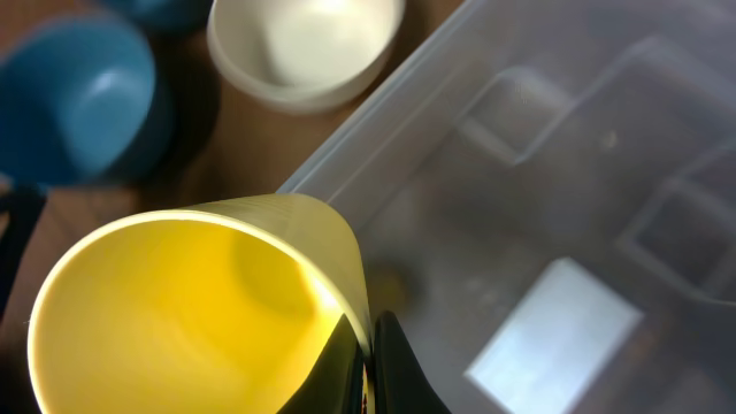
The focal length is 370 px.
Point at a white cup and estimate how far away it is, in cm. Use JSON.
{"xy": [300, 51], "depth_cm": 38.5}
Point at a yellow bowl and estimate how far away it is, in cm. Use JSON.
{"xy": [196, 299], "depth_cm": 13.6}
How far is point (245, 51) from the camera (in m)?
0.355
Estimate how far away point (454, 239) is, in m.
0.323
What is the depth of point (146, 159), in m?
0.339
